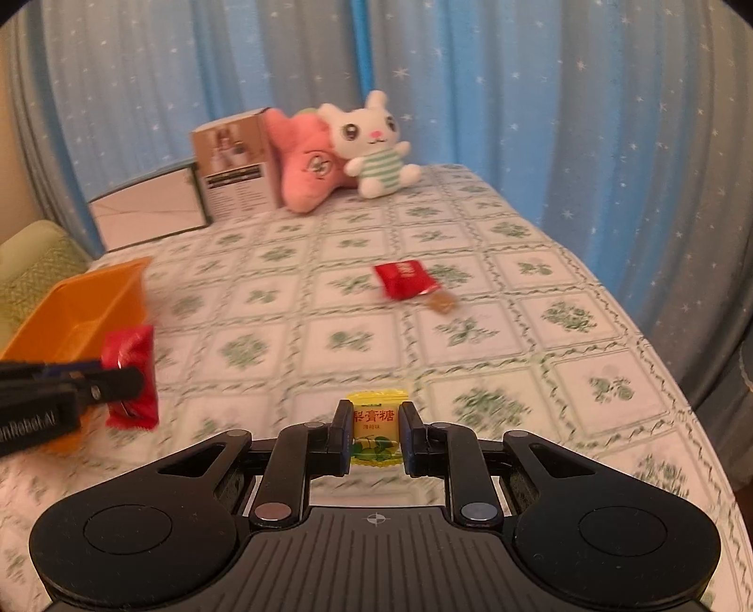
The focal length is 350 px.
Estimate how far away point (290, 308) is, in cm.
35.0
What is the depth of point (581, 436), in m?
0.200
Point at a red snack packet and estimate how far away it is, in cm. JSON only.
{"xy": [406, 279], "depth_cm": 33.0}
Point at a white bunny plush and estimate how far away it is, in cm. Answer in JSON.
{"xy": [364, 137], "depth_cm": 50.2}
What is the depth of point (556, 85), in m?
0.570
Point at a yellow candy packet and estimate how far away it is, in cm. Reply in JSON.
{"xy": [375, 408], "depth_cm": 13.4}
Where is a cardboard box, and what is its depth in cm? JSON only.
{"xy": [239, 175], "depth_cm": 54.8}
